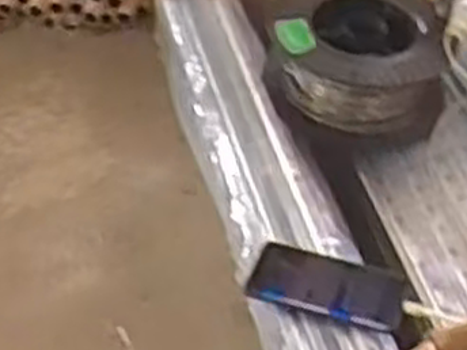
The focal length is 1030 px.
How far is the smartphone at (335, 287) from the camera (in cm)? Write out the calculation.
Edge pixels: (251, 268), (404, 309)
Real size across the view ≈ 16.3 cm
Size in pixels = √((404 − 251)² + (309 − 268)²) = 158 px
Depth = focal length × real size / size in pixels = 1030 × 16.3 / 158 = 106.3 cm
